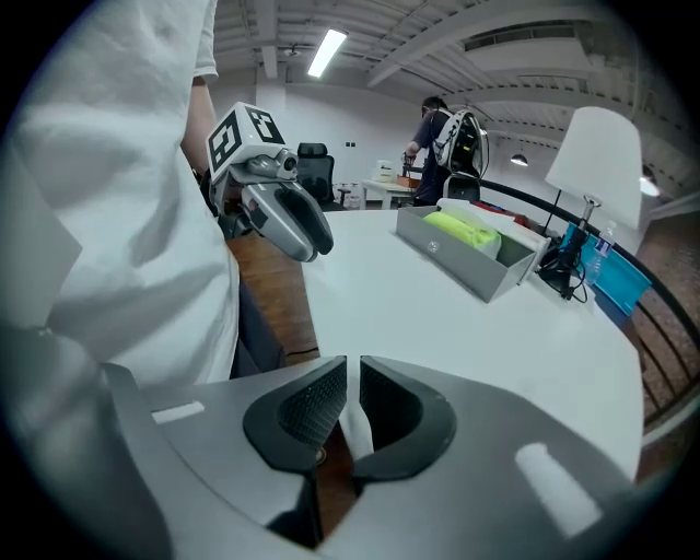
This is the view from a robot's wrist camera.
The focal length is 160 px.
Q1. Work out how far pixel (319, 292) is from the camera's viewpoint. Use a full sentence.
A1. From the viewpoint of this photo, pixel (319, 292) is 20.2 cm away.

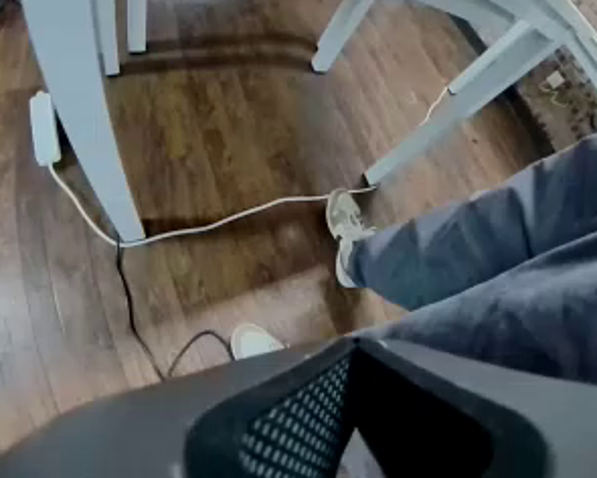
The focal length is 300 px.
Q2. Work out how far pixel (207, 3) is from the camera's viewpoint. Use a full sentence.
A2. From the viewpoint of this photo, pixel (207, 3) is 95.7 cm away.

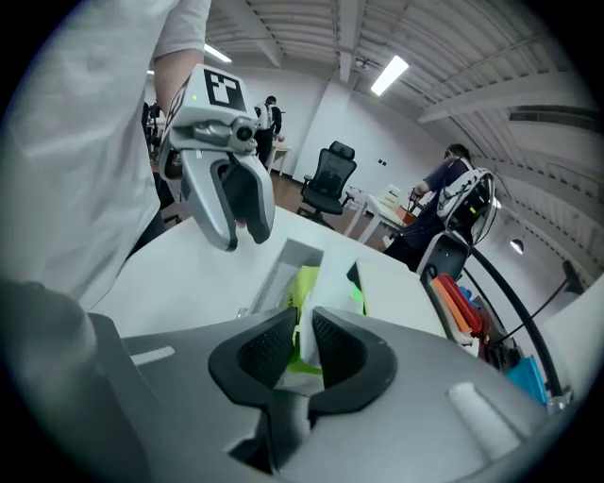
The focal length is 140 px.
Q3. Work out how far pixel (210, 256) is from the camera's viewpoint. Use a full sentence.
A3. From the viewpoint of this photo, pixel (210, 256) is 21.4 cm away.

